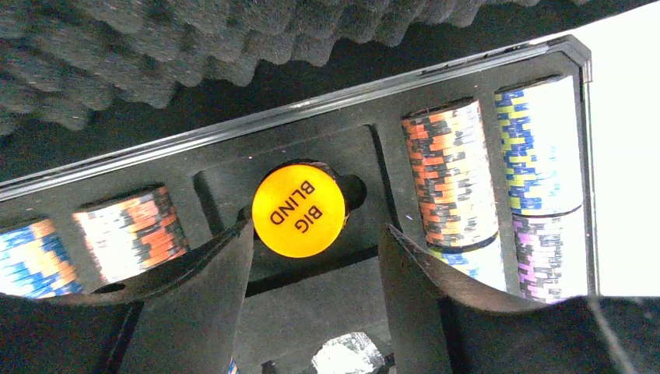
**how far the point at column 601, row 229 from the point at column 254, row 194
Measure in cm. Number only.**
20.6

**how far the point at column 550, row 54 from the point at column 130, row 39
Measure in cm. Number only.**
18.8

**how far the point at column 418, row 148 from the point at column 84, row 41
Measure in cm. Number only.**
13.1

